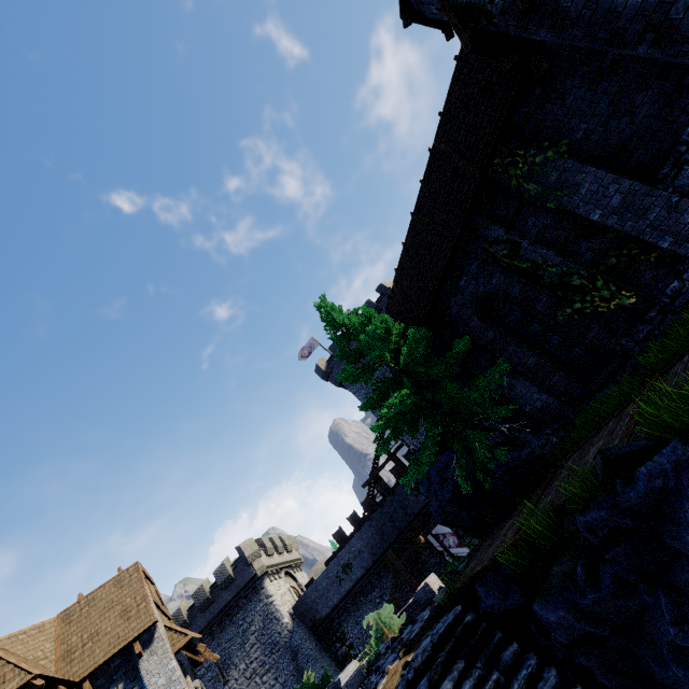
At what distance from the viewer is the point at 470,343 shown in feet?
37.0

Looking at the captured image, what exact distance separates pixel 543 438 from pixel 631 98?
854cm

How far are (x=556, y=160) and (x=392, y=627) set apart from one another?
62.2 feet

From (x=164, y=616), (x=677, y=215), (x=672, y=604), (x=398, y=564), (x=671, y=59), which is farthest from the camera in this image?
(x=398, y=564)

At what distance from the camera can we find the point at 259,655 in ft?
93.2

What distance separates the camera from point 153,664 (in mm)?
12031

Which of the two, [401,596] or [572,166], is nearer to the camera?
[572,166]

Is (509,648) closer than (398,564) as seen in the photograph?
Yes

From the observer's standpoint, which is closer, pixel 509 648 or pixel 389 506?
pixel 509 648

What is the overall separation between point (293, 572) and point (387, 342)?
35.5 metres

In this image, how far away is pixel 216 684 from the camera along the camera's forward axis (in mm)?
28219

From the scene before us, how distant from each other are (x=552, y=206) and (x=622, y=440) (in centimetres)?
624

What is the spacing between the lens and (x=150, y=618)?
12.8 metres

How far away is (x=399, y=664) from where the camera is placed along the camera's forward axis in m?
7.13

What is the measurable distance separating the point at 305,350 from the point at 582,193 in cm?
3151

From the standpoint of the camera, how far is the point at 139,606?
13.3m

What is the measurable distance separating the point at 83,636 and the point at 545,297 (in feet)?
64.9

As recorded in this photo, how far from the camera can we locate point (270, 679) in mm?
27500

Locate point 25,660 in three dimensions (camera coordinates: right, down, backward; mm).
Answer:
(-10844, 10734, -11703)

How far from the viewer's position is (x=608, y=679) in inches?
161

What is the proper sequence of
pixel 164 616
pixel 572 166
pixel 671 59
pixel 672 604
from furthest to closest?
pixel 164 616 → pixel 572 166 → pixel 671 59 → pixel 672 604

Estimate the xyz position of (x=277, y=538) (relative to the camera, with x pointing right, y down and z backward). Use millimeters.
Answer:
(-7227, 20870, -37000)

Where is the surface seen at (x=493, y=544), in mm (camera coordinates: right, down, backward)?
(3395, 4547, -7844)
